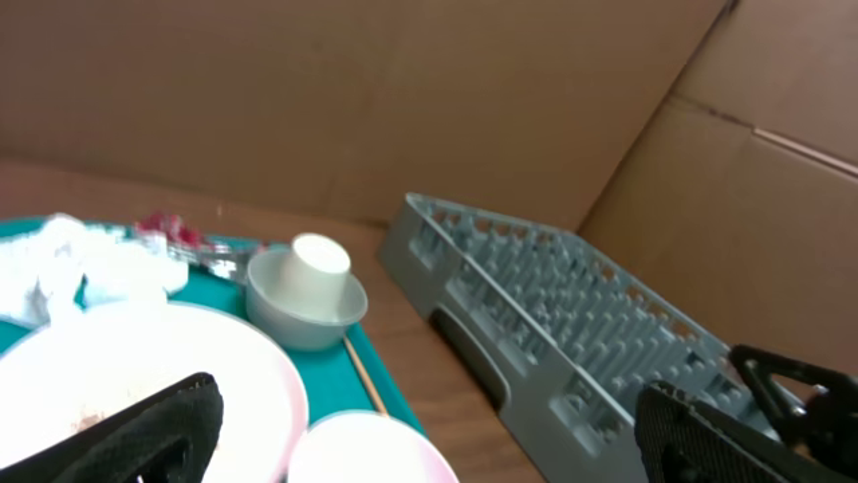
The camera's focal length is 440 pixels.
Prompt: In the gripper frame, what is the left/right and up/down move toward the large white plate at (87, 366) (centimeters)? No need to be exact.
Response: 23 cm to the left; 13 cm down

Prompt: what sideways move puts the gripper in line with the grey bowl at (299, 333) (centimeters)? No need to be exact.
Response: 11 cm to the left

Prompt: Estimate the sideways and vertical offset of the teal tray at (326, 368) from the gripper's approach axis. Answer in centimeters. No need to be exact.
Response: 10 cm to the left; 21 cm down

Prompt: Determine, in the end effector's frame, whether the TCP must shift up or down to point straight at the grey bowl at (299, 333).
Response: down

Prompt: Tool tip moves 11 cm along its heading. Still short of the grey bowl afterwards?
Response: yes

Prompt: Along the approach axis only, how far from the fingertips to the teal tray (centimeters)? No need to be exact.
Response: 24 cm

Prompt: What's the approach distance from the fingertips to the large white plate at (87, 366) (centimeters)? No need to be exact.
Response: 15 cm

